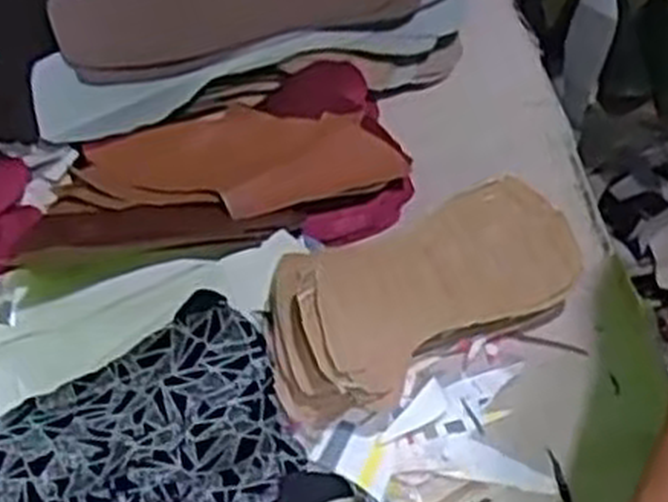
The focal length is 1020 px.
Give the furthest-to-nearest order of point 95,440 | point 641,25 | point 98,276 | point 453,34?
point 641,25 → point 453,34 → point 98,276 → point 95,440

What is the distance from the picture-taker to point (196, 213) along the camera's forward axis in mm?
631

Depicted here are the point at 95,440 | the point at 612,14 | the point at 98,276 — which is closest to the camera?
the point at 95,440

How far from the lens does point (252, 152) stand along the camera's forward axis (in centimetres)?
65.1

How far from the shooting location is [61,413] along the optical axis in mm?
528

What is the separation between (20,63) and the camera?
2.311ft

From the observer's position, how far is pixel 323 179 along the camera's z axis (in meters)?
0.647

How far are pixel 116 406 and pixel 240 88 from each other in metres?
0.271

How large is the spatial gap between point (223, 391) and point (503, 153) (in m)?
0.272

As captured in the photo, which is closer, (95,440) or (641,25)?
(95,440)

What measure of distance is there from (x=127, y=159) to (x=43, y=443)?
21.2cm

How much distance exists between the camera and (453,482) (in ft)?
1.796

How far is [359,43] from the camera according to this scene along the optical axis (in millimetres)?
721

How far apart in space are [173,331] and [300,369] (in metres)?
0.073

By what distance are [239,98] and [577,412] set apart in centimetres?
31.6

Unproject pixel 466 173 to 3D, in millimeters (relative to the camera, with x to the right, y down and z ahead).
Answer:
(89, -51, 682)

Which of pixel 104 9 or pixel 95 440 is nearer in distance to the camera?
pixel 95 440

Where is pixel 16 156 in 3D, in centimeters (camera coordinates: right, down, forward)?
(-21.0, -6.2, 68.3)

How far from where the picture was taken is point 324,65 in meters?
0.717

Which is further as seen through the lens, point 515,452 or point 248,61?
point 248,61

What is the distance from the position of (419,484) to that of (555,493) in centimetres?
7.4

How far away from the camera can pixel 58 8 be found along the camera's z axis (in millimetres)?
720

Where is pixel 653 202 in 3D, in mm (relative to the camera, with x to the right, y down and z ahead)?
(475, -71, 1504)
